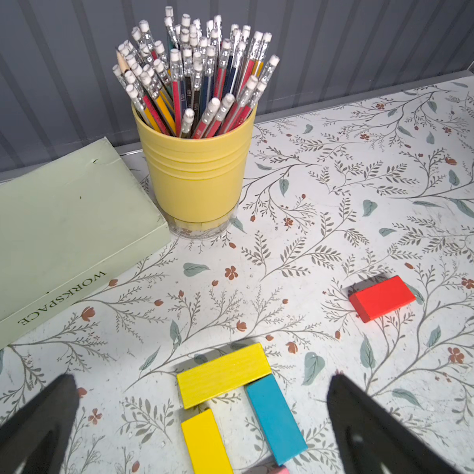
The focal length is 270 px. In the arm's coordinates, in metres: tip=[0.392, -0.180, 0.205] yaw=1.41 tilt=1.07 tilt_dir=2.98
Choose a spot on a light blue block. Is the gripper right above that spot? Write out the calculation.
Light blue block: pixel (281, 430)
Where the gripper would land: (200, 412)
Gap right in the image ~ 0.071 m
Gap up in the image ~ -0.012 m
Image right, in the arm's axes = (cos(yaw), sin(yaw)) = (cos(1.41), sin(1.41)) = (0.160, 0.987)
Image up, in the arm's axes = (-sin(yaw), cos(yaw)) = (-0.987, 0.160)
Move = gap right * image right + gap up * image up = 0.071 * (0.160, 0.987) + (-0.012) * (-0.987, 0.160) = (0.023, 0.068) m
Target = tip + move = (0.392, -0.180) + (0.023, 0.068) = (0.415, -0.112) m
Distance to move = sqrt(0.023**2 + 0.068**2) = 0.072 m
Lined up (within 0.02 m)? 0.072 >= 0.02, so no
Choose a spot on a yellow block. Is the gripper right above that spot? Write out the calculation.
Yellow block: pixel (239, 367)
Where the gripper would land: (200, 412)
Gap right in the image ~ 0.038 m
Gap up in the image ~ 0.036 m
Image right, in the arm's axes = (cos(yaw), sin(yaw)) = (cos(1.41), sin(1.41)) = (0.160, 0.987)
Image up, in the arm's axes = (-sin(yaw), cos(yaw)) = (-0.987, 0.160)
Move = gap right * image right + gap up * image up = 0.038 * (0.160, 0.987) + 0.036 * (-0.987, 0.160) = (-0.029, 0.043) m
Target = tip + move = (0.392, -0.180) + (-0.029, 0.043) = (0.363, -0.137) m
Distance to move = sqrt((-0.029)**2 + 0.043**2) = 0.052 m
Lined up (within 0.02 m)? 0.052 >= 0.02, so no
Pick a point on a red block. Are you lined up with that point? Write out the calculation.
Red block: pixel (386, 297)
Where the gripper would land: (200, 412)
Gap right in the image ~ 0.204 m
Gap up in the image ~ 0.100 m
Image right, in the arm's axes = (cos(yaw), sin(yaw)) = (cos(1.41), sin(1.41)) = (0.160, 0.987)
Image up, in the arm's axes = (-sin(yaw), cos(yaw)) = (-0.987, 0.160)
Move = gap right * image right + gap up * image up = 0.204 * (0.160, 0.987) + 0.100 * (-0.987, 0.160) = (-0.066, 0.217) m
Target = tip + move = (0.392, -0.180) + (-0.066, 0.217) = (0.326, 0.037) m
Distance to move = sqrt((-0.066)**2 + 0.217**2) = 0.227 m
Lined up (within 0.02 m)? 0.227 >= 0.02, so no
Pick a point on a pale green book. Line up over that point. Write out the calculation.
Pale green book: pixel (23, 249)
Where the gripper would land: (200, 412)
Gap right in the image ~ -0.200 m
Gap up in the image ~ 0.147 m
Image right, in the arm's axes = (cos(yaw), sin(yaw)) = (cos(1.41), sin(1.41)) = (0.160, 0.987)
Image up, in the arm's axes = (-sin(yaw), cos(yaw)) = (-0.987, 0.160)
Move = gap right * image right + gap up * image up = -0.200 * (0.160, 0.987) + 0.147 * (-0.987, 0.160) = (-0.177, -0.174) m
Target = tip + move = (0.392, -0.180) + (-0.177, -0.174) = (0.215, -0.354) m
Distance to move = sqrt((-0.177)**2 + (-0.174)**2) = 0.248 m
Lined up to begin with (within 0.02 m)? 0.248 >= 0.02, so no
